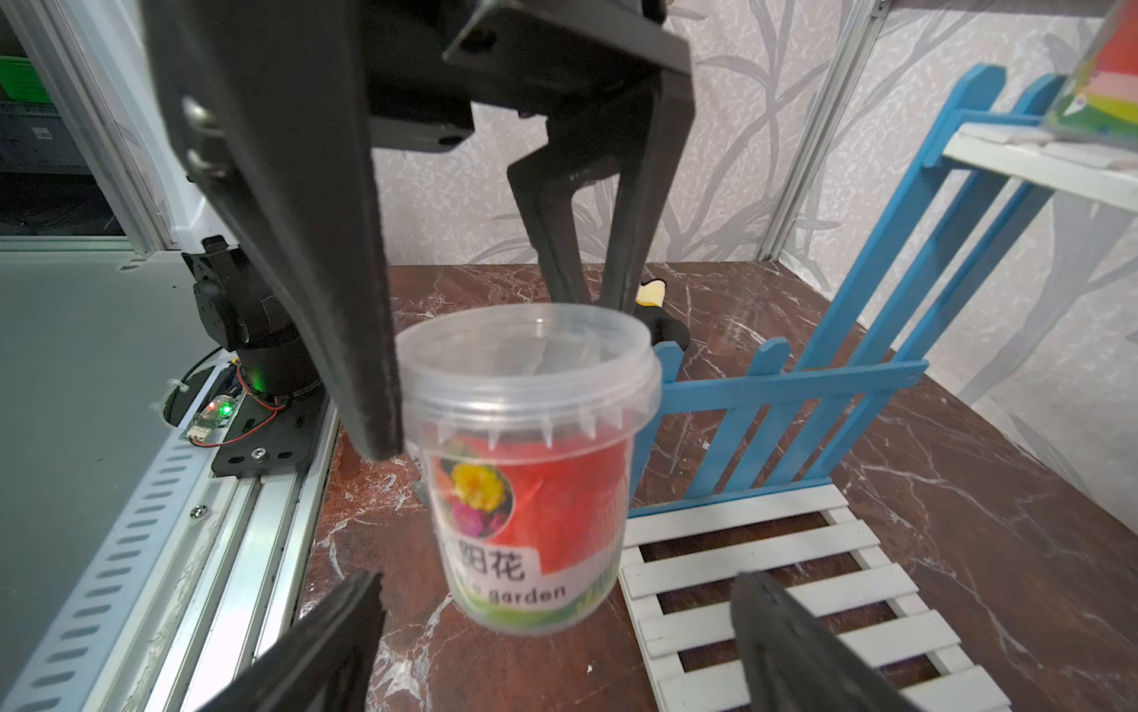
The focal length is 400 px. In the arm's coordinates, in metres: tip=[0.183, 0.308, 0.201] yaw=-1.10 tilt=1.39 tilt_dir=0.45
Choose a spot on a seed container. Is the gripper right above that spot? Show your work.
Seed container: at (529, 469)
Spot straight below the gripper: (559, 587)
Offset right in the image ≈ -0.009 m
Offset up in the image ≈ 0.007 m
Image right, in the arm's axes = (cos(yaw), sin(yaw)) = (cos(-1.10), sin(-1.10)) = (0.454, -0.891)
Image up, in the arm's axes = (-sin(yaw), cos(yaw)) = (0.891, 0.454)
Move = offset right × image right + offset up × image up = -0.009 × (0.454, -0.891) + 0.007 × (0.891, 0.454) = (0.002, 0.011) m
Goal = tip + move = (0.183, 0.308) + (0.002, 0.011) = (0.185, 0.319) m
Length of the move = √(0.002² + 0.011²) = 0.011 m
Lined up (within 0.02 m)? 0.011 < 0.02, so yes
